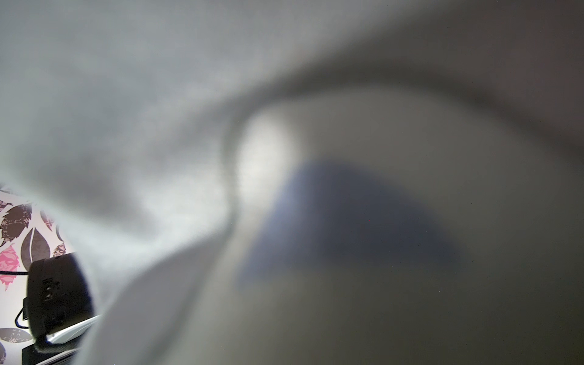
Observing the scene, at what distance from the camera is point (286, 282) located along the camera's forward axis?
0.08 metres

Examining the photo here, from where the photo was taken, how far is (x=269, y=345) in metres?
0.06

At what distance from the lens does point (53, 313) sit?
0.15 meters

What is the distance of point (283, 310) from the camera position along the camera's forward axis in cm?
7.8

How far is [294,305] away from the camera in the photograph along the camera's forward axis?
0.08 metres

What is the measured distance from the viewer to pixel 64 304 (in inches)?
6.00

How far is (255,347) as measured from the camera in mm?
61

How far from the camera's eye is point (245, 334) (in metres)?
0.07

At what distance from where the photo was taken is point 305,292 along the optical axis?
7.4 cm
